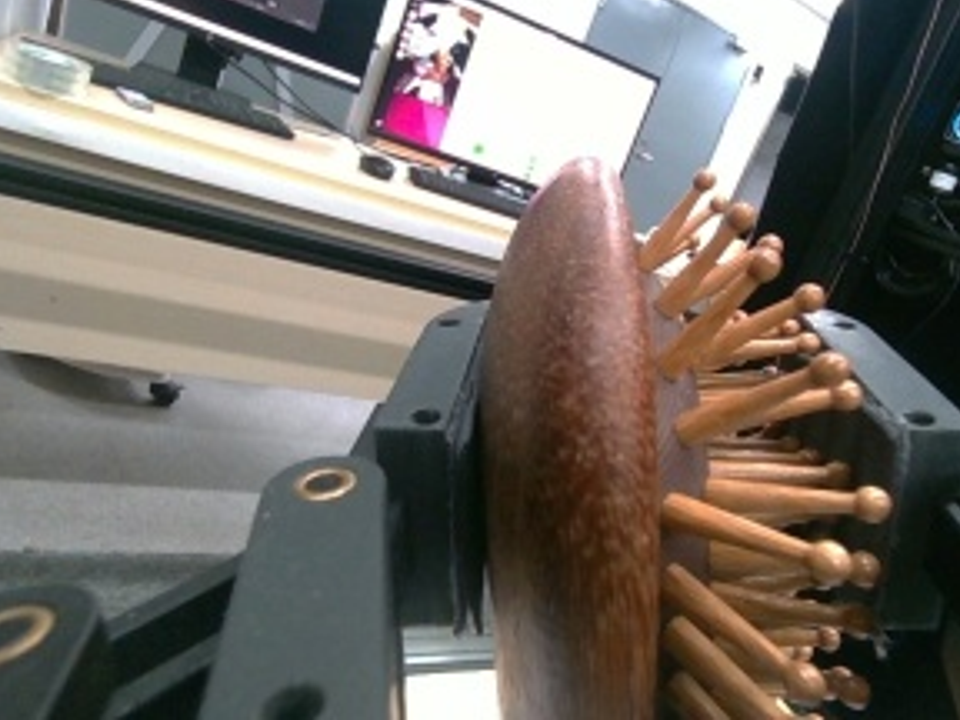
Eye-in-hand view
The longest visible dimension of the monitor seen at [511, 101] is 2 ft.
